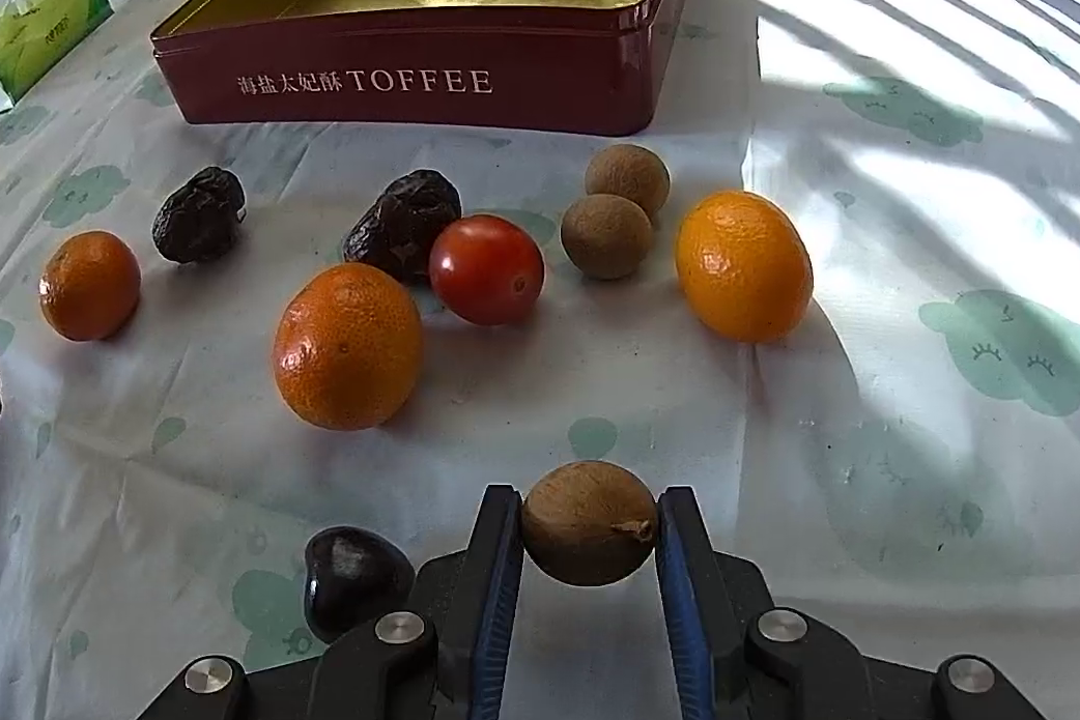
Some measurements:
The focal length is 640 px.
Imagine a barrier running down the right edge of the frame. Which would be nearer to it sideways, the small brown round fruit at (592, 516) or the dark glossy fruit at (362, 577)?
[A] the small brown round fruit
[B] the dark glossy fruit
A
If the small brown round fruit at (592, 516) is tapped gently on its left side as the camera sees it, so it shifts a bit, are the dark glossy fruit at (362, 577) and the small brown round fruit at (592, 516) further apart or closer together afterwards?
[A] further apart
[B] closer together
A
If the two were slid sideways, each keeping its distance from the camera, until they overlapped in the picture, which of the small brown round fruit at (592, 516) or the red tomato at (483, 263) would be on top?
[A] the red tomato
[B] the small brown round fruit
B
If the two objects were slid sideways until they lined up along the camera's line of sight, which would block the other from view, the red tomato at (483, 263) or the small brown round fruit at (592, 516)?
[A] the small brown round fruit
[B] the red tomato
A
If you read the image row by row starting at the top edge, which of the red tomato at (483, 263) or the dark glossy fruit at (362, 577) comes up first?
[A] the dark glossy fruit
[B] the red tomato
B
